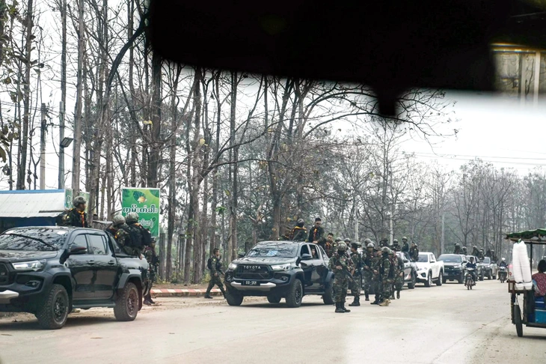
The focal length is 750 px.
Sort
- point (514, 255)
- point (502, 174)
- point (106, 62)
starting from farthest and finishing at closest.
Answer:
point (502, 174) > point (106, 62) > point (514, 255)

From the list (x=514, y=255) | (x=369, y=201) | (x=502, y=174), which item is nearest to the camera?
(x=514, y=255)

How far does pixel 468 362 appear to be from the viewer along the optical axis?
10258 mm

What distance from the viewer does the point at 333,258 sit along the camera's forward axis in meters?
19.5

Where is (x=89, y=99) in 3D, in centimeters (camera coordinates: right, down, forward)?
(-900, -401, 3681)

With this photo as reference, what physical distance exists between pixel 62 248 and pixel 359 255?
1138 centimetres

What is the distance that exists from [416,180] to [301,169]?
32.3 meters

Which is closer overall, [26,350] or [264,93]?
[26,350]

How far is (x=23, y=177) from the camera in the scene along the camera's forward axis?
39.2 metres

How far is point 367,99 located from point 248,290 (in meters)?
6.05

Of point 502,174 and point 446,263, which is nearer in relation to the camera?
point 446,263

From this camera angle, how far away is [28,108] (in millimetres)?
35562

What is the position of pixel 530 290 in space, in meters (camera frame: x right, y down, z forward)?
(4.61, 1.95, 13.45)

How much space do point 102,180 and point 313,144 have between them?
14.0m

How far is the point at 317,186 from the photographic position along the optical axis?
35688 millimetres

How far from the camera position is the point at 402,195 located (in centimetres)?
5894

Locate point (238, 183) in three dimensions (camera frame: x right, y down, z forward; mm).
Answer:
(-2367, 78, 52250)

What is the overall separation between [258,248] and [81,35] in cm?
807

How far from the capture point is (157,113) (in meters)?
28.7

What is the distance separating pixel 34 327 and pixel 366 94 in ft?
24.1

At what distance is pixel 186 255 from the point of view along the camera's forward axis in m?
32.9

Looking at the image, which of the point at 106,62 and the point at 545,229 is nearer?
the point at 545,229

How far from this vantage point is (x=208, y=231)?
57.4 meters
